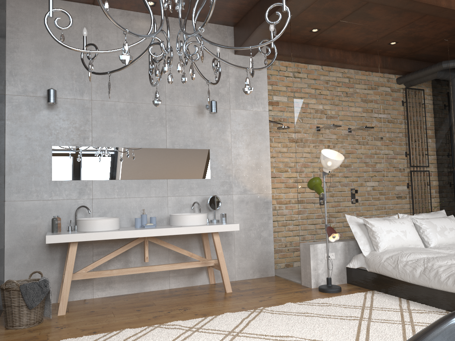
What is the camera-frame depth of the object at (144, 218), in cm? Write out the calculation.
Opposite edges: (143, 209), (144, 227)
Physical size across the view ≈ 20.7 cm
Size in the image = √((144 − 143)² + (227 − 209)²) = 18 px
Focal length ≈ 390 px
Depth = focal length × physical size / size in the image = 390 × 20.7 / 18 = 448.5 cm
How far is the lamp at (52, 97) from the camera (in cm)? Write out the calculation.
Opposite edges: (51, 88), (51, 104)
Physical size across the view ≈ 17.1 cm
Size in the image = 104 − 88 = 16 px
Depth = focal length × physical size / size in the image = 390 × 17.1 / 16 = 416.8 cm
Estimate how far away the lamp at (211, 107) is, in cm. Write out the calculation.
Opposite edges: (211, 100), (211, 113)
Physical size across the view ≈ 16.5 cm
Size in the image = 113 − 100 = 13 px
Depth = focal length × physical size / size in the image = 390 × 16.5 / 13 = 495.0 cm
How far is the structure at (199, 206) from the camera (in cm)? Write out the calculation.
Opposite edges: (195, 201), (206, 224)
Physical size across the view ≈ 31.1 cm
Size in the image = √((206 − 195)² + (224 − 201)²) = 25 px
Depth = focal length × physical size / size in the image = 390 × 31.1 / 25 = 485.2 cm
